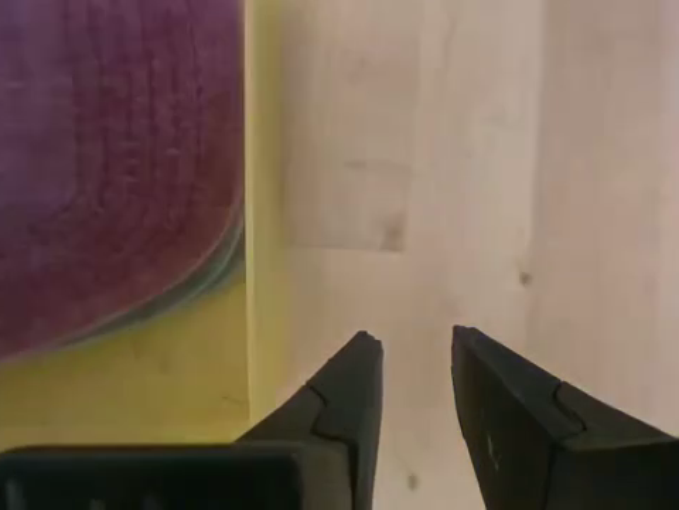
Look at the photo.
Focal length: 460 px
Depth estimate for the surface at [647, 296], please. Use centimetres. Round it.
The surface at [647, 296] is at a depth of 16 centimetres.
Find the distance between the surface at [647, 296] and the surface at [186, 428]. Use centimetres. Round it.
The Euclidean distance from the surface at [647, 296] to the surface at [186, 428] measures 18 centimetres.
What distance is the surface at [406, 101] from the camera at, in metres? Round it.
Along the camera's viewing axis, the surface at [406, 101] is 0.17 metres out.
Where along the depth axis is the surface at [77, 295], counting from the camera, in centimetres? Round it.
The range from the camera to the surface at [77, 295] is 16 centimetres.
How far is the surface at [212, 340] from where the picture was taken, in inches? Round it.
Relative to the camera, the surface at [212, 340] sits at a depth of 7 inches.
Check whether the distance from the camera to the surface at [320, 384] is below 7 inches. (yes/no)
yes
